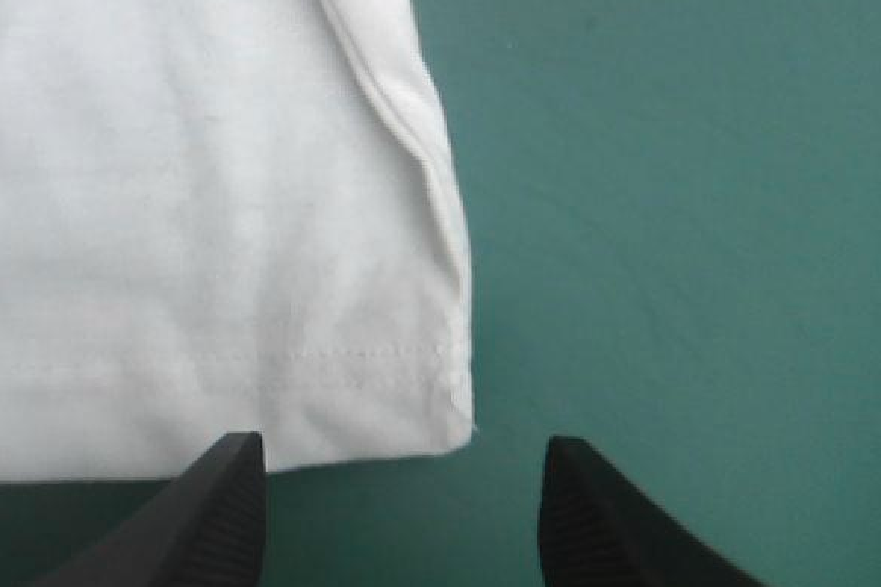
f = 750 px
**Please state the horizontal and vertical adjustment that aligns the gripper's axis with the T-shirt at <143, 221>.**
left 4.8 centimetres and up 3.7 centimetres

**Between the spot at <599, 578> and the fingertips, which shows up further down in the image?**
the spot at <599, 578>

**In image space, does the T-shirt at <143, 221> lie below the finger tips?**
no

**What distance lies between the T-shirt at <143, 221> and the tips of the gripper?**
6.7 centimetres

